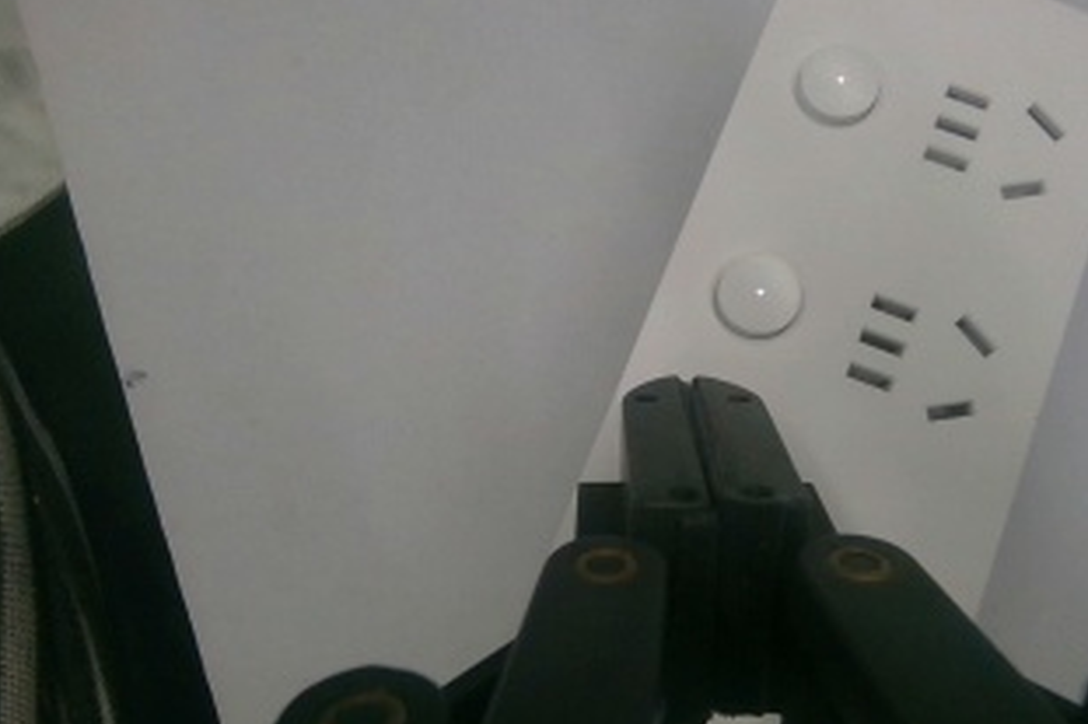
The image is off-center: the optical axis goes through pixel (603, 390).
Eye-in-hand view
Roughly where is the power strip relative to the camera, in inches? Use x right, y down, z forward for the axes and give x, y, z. (1.8, -0.8, 5.1)
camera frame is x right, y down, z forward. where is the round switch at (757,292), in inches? (1.0, -0.7, 5.1)
